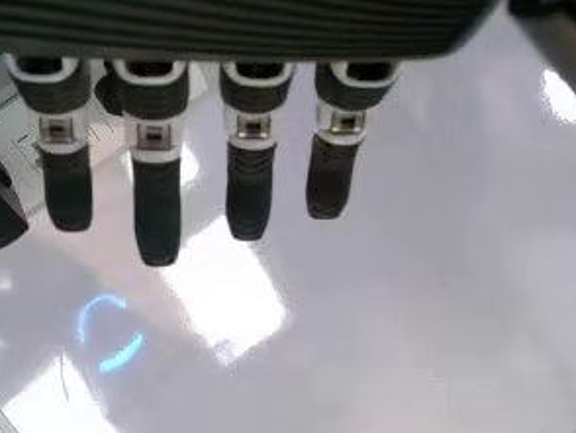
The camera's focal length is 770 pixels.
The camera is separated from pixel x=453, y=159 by 23.9 in.
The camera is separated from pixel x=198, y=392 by 22.2 in.
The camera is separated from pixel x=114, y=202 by 21.0 in.
